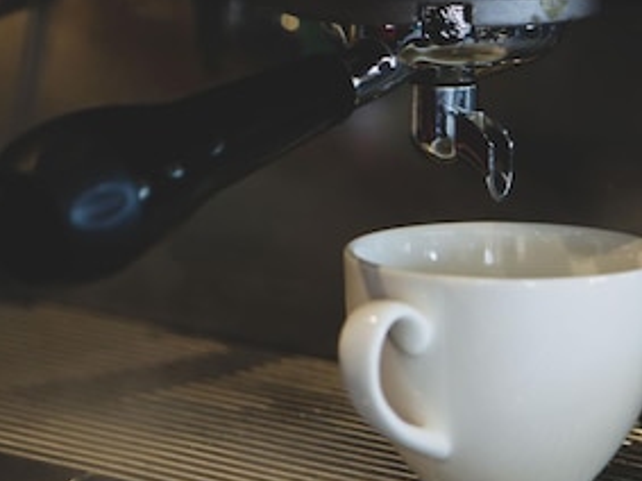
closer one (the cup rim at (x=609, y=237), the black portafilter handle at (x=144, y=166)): black portafilter handle
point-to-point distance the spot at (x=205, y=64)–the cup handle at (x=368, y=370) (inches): 10.2
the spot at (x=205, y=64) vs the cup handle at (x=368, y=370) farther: spot at (x=205, y=64)
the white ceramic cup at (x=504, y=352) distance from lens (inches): 33.9
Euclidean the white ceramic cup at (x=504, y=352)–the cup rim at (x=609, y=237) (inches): 3.1
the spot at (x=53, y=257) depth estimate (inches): 30.4
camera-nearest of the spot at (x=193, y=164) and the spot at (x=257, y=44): spot at (x=193, y=164)
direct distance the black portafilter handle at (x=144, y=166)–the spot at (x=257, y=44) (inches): 11.5
